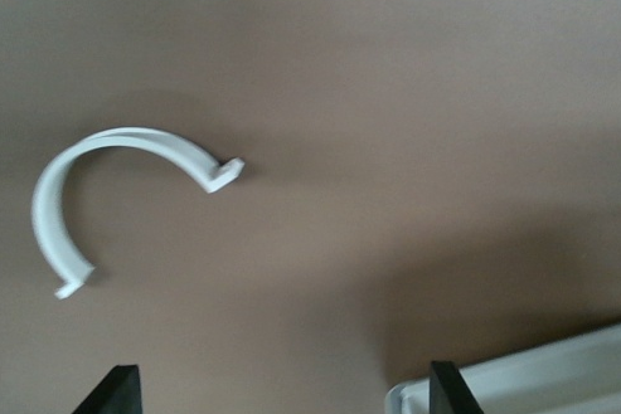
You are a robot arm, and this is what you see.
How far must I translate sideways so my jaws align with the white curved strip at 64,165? Left 18.6 centimeters
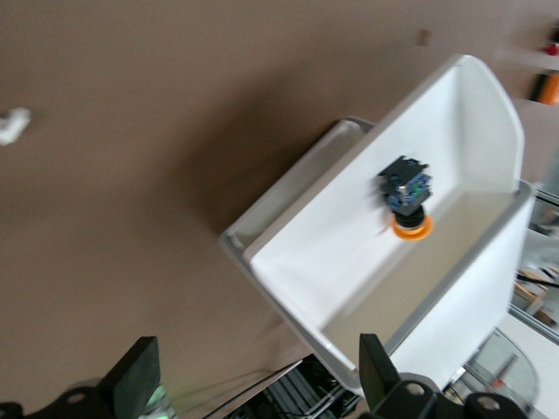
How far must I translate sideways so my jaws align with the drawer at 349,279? Right 9.2 centimeters
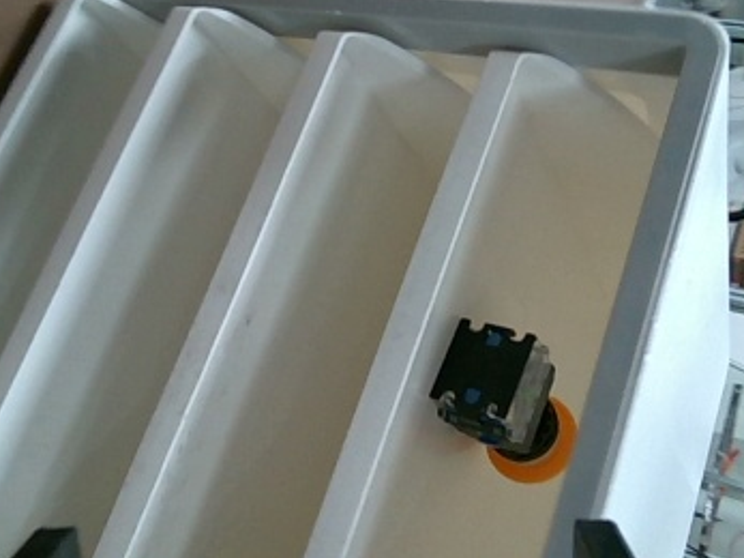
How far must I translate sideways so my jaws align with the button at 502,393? Right 5.0 centimeters
